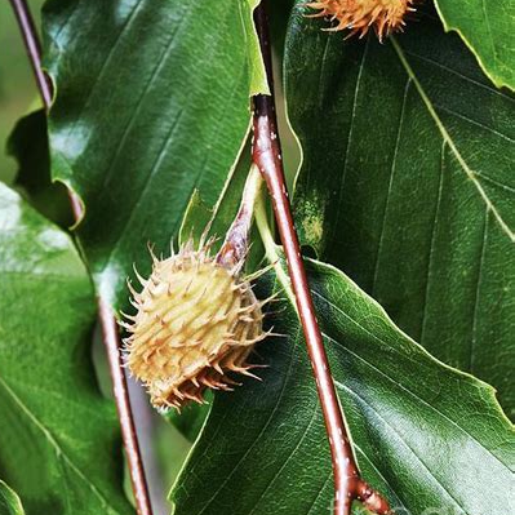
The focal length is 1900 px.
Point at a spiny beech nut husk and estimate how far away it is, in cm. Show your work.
Location: (191, 328)
Edge pixels: (164, 407), (216, 258)
Size in the image = √((216 − 164)² + (407 − 258)²) = 158 px
Actual size ≈ 2.0 cm
Distance from the camera = focal length × actual size / size in the image = 1900 × 2.0 / 158 = 24.1 cm
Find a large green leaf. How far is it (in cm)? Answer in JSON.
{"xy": [150, 60], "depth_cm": 28.5}
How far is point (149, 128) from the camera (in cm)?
28.7
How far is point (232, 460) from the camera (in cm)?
25.0
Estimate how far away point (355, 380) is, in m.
0.250
